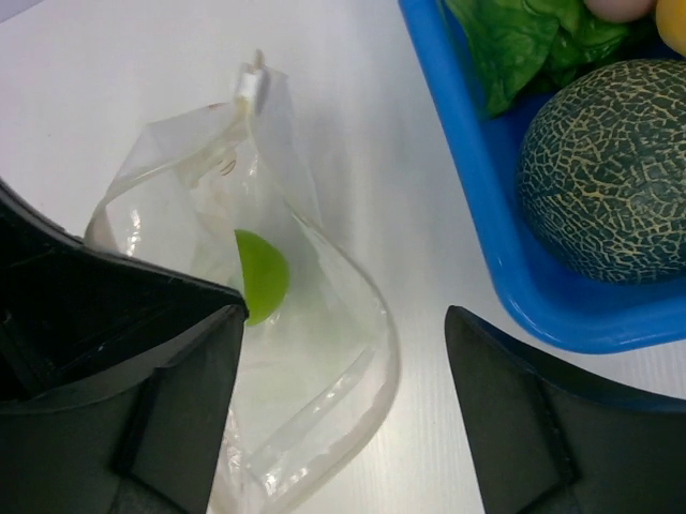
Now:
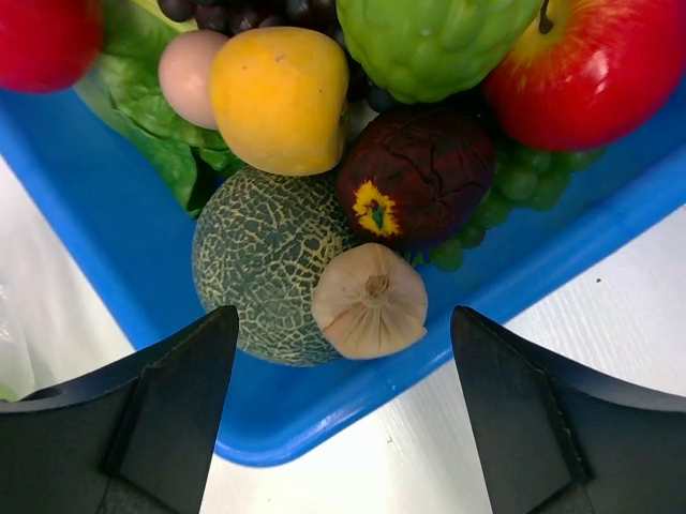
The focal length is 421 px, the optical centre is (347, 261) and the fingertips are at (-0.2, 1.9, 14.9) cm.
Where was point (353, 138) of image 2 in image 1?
out of view
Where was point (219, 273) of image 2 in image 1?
[600, 143]
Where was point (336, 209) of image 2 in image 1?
out of view
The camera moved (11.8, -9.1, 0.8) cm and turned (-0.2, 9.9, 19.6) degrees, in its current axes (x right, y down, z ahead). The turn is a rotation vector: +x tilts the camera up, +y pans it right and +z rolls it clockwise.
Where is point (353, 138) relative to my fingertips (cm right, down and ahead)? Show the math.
Match in image 1: out of view, so can't triangulate
Estimated depth ≈ 20.5 cm
Right of the camera = (x - centre x) × depth / focal length = (353 - 347) × 20.5 / 421 = 0.3 cm
Down from the camera = (y - centre y) × depth / focal length = (138 - 261) × 20.5 / 421 = -6.0 cm
Offset = (right, down, depth) - fingertips = (0.3, -6.0, 20.5) - (-0.2, 1.9, 14.9) = (0.5, -7.9, 5.6) cm
Between the fingers? no
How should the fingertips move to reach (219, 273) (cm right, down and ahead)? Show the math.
Match in image 1: (600, 143)
Lens distortion: small
With the camera's turn undone = (600, 143) rotated by (0.2, -9.9, -19.6) degrees = (462, 89)
Disparity in x = 462 - 219 = 243 px
Pixels from centre = 462 - 347 = 115 px
Depth = (focal length × move right - pixels from centre × move ahead) / disparity = (421 × 11.8 - 115 × 0.8) / 243 = (4967.8 - 92) / 243 = 4875.8 / 243 = 20.1 cm
Right of the camera = (x - centre x) × depth / focal length = (219 - 347) × 20.1 / 421 = -6.1 cm
Down from the camera = (y - centre y) × depth / focal length = (273 - 261) × 20.1 / 421 = 0.6 cm
Offset = (right, down, depth) - fingertips = (-6.1, 0.6, 20.1) - (-0.2, 1.9, 14.9) = (-5.9, -1.3, 5.2) cm
Between the fingers? no
